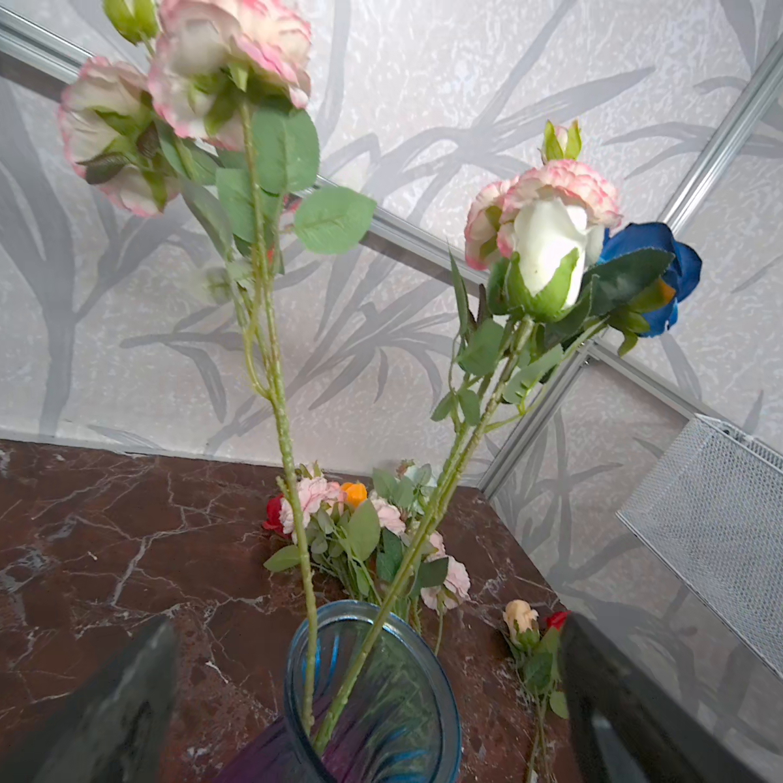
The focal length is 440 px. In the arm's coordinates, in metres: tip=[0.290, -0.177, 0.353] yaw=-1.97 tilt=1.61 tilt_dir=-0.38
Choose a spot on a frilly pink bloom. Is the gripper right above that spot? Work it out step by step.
Frilly pink bloom: pixel (109, 85)
Spot straight below the gripper: below the image
Error right in the image ≈ -0.133 m
Error up in the image ≈ 0.123 m
Image right, in the arm's axes = (cos(yaw), sin(yaw)) = (cos(-1.97), sin(-1.97)) = (-0.389, -0.921)
Image up, in the arm's axes = (-sin(yaw), cos(yaw)) = (0.921, -0.389)
Move = error right * image right + error up * image up = -0.133 * (-0.389, -0.921) + 0.123 * (0.921, -0.389) = (0.165, 0.075) m
Target = tip + move = (0.290, -0.177) + (0.165, 0.075) = (0.455, -0.102) m
Distance to move = sqrt(0.165^2 + 0.075^2) = 0.181 m
Lined up (within 0.02 m)? 0.181 >= 0.02, so no
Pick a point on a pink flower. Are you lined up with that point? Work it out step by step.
Pink flower: pixel (214, 34)
Spot straight below the gripper: below the image
Error right in the image ≈ -0.101 m
Error up in the image ≈ 0.113 m
Image right, in the arm's axes = (cos(yaw), sin(yaw)) = (cos(-1.97), sin(-1.97)) = (-0.389, -0.921)
Image up, in the arm's axes = (-sin(yaw), cos(yaw)) = (0.921, -0.389)
Move = error right * image right + error up * image up = -0.101 * (-0.389, -0.921) + 0.113 * (0.921, -0.389) = (0.143, 0.049) m
Target = tip + move = (0.290, -0.177) + (0.143, 0.049) = (0.433, -0.128) m
Distance to move = sqrt(0.143^2 + 0.049^2) = 0.151 m
Lined up (within 0.02 m)? 0.151 >= 0.02, so no
